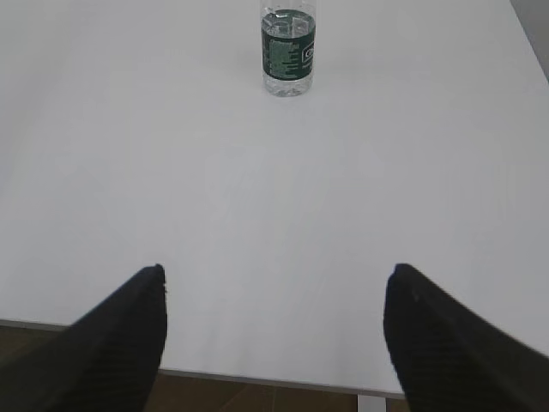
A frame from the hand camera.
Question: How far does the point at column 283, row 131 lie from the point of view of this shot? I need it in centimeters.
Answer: 47.4 cm

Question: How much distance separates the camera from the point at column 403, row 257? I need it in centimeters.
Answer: 37.2 cm

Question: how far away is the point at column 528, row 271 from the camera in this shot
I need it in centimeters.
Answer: 36.3 cm

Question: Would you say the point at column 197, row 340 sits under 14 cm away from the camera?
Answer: No

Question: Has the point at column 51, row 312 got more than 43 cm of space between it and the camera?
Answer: No

